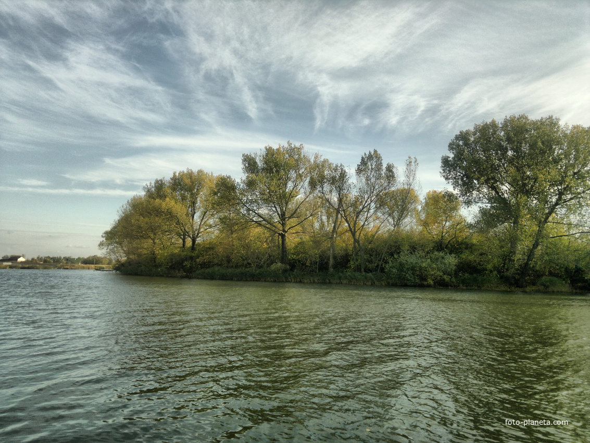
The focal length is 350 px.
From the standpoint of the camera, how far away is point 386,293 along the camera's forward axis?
97.4 ft

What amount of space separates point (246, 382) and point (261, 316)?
875 centimetres

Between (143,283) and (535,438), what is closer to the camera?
(535,438)

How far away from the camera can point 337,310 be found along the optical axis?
1803cm

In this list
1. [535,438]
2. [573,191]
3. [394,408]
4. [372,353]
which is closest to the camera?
[535,438]

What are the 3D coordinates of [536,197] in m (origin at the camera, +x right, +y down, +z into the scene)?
(24.51, -2.40, 35.22)

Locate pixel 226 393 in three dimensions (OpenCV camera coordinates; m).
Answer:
(-1.28, 3.21, 6.48)

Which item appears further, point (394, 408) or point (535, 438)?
point (394, 408)

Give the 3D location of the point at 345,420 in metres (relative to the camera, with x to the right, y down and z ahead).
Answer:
(0.79, 3.12, 5.45)

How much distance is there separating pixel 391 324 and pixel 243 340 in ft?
21.1

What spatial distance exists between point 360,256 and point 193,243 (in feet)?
94.3

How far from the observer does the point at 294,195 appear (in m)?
46.0

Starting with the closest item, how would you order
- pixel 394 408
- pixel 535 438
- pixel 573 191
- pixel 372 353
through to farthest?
pixel 535 438, pixel 394 408, pixel 372 353, pixel 573 191

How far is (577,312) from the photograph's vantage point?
62.1ft

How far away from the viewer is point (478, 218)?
124ft

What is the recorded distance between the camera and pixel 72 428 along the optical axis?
16.5ft

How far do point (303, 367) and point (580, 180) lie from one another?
38305 mm

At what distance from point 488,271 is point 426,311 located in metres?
23.8

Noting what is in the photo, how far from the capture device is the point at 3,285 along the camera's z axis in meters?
31.9

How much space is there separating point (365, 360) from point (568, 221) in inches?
1452

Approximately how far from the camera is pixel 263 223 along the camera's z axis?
153 feet

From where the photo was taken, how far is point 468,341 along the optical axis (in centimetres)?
1136
